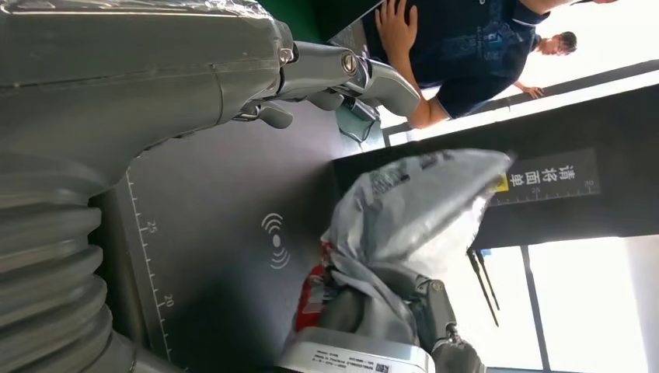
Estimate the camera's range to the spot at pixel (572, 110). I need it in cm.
35.2 cm.
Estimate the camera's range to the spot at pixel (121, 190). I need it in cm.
20.2 cm.
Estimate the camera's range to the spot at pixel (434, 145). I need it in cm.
41.7 cm.
